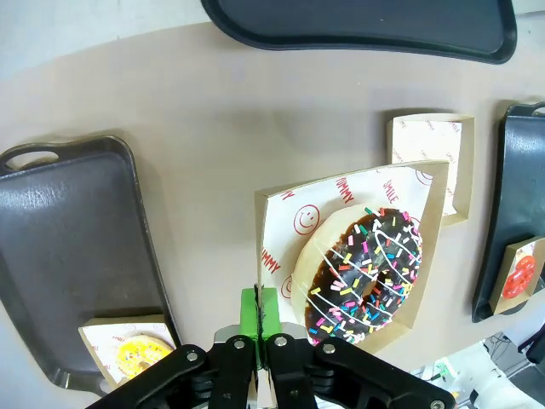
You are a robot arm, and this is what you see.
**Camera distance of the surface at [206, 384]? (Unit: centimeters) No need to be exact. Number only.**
9

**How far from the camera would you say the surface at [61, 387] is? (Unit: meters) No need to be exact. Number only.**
0.40

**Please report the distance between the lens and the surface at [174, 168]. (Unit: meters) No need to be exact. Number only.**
0.33

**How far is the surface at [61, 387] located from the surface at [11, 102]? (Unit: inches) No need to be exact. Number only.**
18

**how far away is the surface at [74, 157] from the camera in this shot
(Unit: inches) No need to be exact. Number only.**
12

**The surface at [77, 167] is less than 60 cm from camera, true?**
Yes

